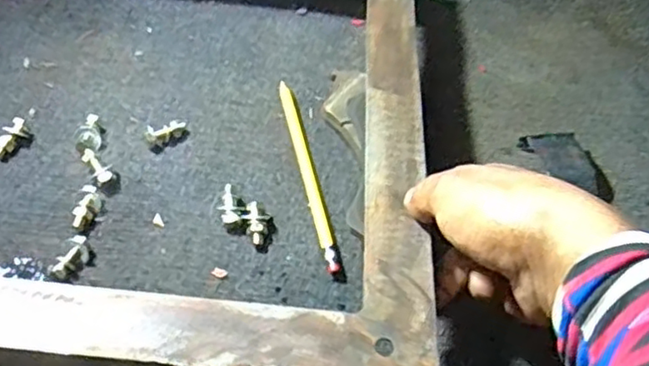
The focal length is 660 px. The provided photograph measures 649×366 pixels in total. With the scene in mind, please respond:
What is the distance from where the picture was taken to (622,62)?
23.22 inches

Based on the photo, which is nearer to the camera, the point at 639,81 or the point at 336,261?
the point at 336,261

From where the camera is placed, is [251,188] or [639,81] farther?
[639,81]

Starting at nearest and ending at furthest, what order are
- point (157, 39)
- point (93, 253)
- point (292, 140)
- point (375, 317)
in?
point (375, 317)
point (93, 253)
point (292, 140)
point (157, 39)

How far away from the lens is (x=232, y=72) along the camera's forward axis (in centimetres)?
52.7

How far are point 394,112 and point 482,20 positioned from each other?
251mm

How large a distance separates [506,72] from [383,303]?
1.008ft

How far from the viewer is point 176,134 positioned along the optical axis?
47.3 cm

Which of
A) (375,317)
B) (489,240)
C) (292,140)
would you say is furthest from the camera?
(292,140)

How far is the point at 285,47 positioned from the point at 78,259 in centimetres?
24.9

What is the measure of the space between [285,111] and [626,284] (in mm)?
308

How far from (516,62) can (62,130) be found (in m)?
0.380

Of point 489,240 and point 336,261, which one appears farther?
point 336,261

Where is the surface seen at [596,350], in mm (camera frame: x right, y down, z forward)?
(96, 59, 236)

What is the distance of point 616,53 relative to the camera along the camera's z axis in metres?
0.598

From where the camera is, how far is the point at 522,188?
28.4 centimetres

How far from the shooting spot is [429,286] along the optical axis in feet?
1.135

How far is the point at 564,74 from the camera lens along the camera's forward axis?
0.572 m

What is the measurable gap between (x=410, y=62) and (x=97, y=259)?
247mm

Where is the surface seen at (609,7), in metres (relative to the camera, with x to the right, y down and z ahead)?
(0.273, -0.168, 0.639)

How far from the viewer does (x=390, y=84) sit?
17.77 inches

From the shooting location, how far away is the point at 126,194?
0.448 metres

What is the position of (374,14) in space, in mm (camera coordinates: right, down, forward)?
(38, -127, 498)
